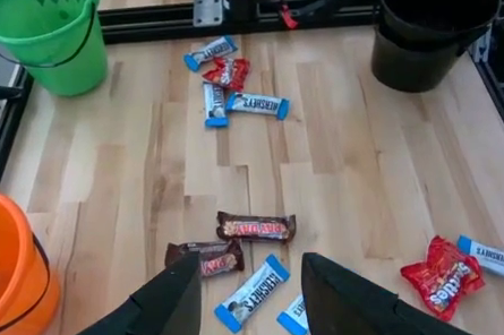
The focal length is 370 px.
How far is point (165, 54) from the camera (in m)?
0.63
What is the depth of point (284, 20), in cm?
62.8
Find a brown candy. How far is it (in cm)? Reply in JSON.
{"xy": [250, 228], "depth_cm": 44.2}
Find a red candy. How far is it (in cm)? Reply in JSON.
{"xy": [444, 277], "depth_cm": 39.3}
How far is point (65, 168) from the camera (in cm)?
53.2
